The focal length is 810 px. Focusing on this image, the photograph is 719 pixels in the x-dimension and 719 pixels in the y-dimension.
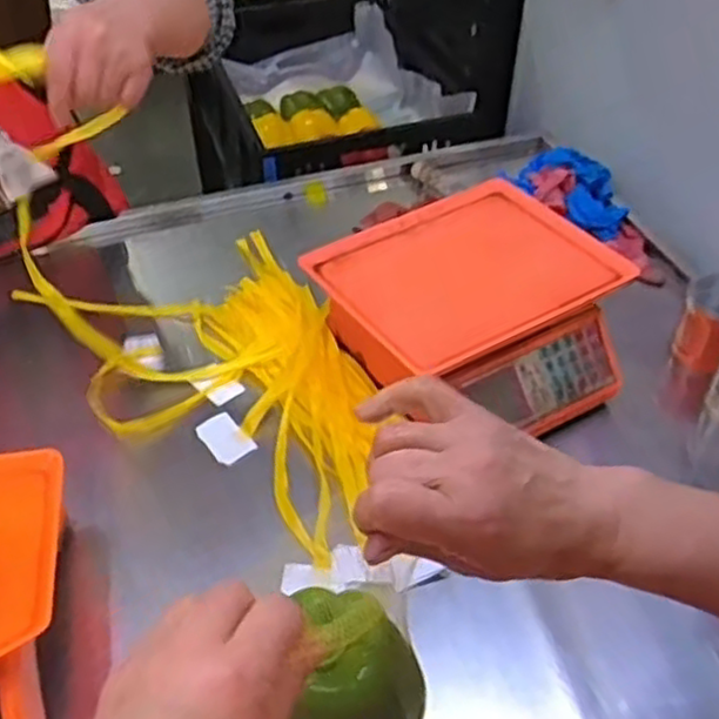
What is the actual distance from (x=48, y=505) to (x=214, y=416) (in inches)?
10.38

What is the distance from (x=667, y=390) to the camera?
3.481 feet

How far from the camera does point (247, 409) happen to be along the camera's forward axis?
3.101 ft

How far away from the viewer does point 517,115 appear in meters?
1.68

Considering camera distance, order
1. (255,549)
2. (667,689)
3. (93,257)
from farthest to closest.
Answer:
1. (93,257)
2. (255,549)
3. (667,689)

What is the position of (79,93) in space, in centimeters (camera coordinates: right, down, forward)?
(-23.6, -22.1, 69.8)

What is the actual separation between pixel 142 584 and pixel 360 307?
1.213 ft

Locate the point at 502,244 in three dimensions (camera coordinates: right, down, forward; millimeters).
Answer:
(167, -132, 992)

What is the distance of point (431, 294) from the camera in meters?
0.93

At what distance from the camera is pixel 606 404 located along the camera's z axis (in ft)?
3.17

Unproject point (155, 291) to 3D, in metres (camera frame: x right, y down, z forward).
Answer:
(-0.284, -0.091, 1.129)

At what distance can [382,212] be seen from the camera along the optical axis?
3.969ft

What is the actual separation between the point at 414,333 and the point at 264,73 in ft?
4.62

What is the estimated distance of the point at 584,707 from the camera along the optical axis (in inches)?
26.98

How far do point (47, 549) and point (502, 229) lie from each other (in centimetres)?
65.0

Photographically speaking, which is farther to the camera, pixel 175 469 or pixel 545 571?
pixel 175 469

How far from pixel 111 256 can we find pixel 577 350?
68.0 centimetres

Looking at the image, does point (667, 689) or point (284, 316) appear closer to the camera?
point (667, 689)

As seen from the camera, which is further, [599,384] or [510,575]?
[599,384]

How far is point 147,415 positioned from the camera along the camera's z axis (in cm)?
93.5

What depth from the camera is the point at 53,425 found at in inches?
47.00

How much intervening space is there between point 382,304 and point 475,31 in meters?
0.91

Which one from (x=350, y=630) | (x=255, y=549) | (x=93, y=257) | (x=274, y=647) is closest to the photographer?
(x=274, y=647)
